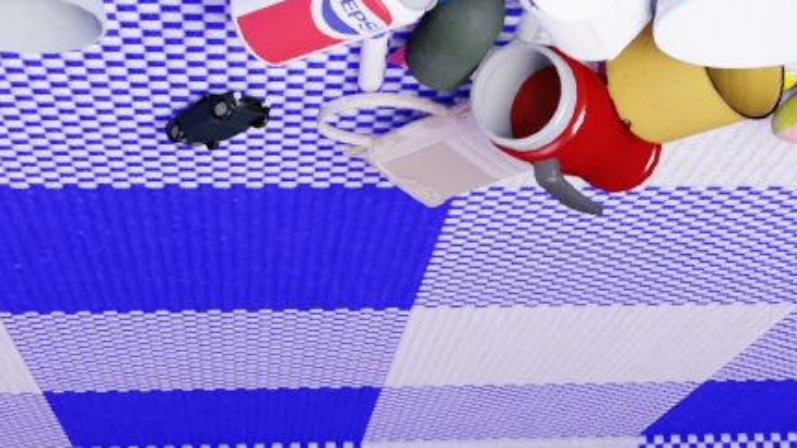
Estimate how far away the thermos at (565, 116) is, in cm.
127.3
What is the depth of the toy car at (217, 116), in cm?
139.2
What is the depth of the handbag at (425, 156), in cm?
139.1
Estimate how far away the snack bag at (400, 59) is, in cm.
132.6
